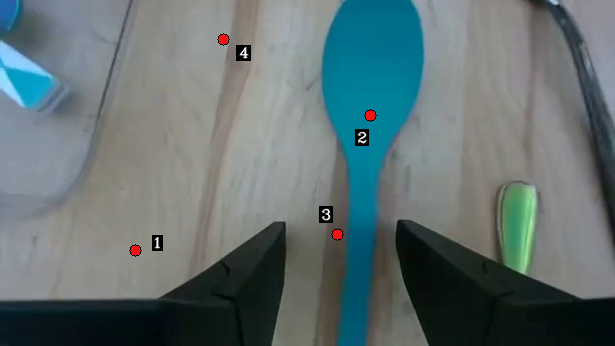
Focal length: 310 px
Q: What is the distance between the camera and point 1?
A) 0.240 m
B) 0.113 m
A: B
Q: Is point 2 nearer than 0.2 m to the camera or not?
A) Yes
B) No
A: A
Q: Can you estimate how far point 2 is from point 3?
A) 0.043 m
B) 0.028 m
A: A
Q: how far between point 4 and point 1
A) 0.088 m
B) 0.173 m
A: A
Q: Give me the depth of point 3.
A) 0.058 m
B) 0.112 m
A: B
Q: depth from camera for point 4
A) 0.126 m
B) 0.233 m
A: A
